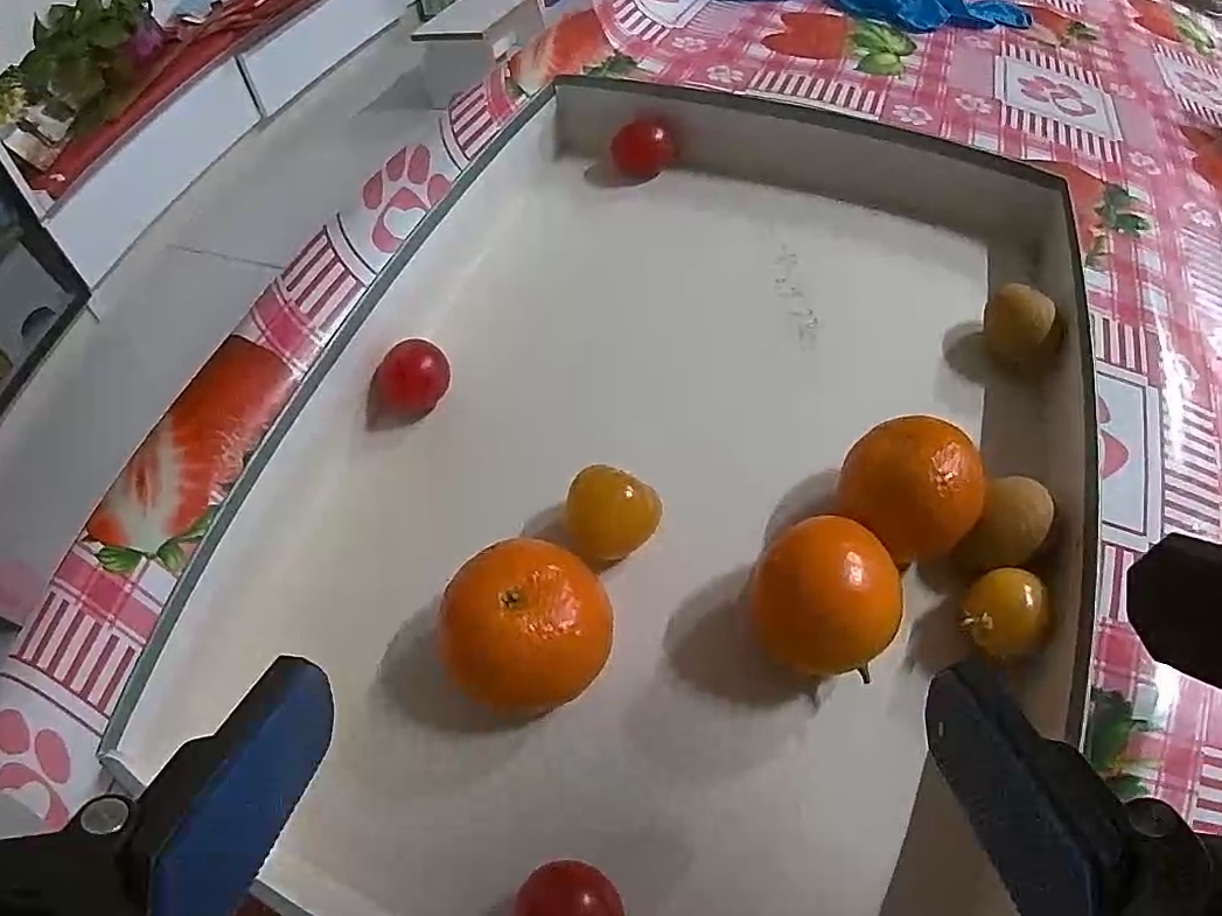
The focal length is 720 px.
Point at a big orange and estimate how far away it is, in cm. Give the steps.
Location: (525, 619)
Edges: (438, 624), (612, 624)
Size in the image = 612 - 438 = 174 px
True size: about 3.9 cm
Distance = focal length * true size / size in the image = 720 * 3.9 / 174 = 16.1 cm
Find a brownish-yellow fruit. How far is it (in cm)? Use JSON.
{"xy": [1018, 508], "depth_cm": 16.3}
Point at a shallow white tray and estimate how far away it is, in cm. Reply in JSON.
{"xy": [707, 329], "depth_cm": 23.0}
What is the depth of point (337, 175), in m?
1.279
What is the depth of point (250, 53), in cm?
124.2
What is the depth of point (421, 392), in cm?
21.2
